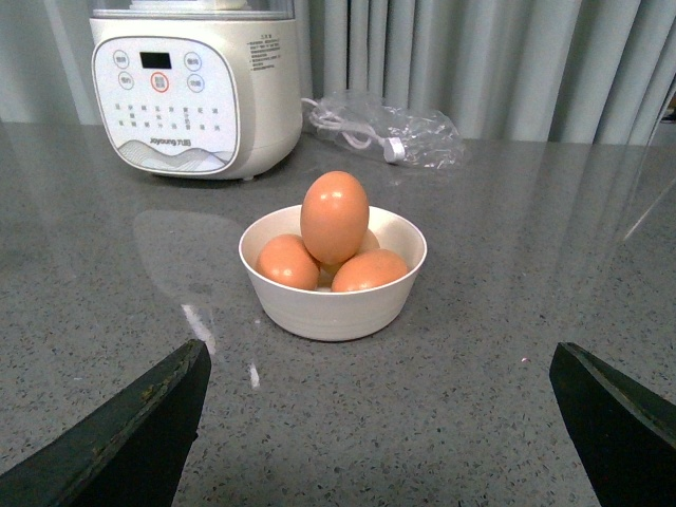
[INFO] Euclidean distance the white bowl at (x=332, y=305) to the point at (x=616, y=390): 16.1 cm
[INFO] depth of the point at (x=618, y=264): 34.4 cm
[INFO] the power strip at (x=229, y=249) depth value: can't see any power strip
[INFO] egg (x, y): (x=334, y=217)
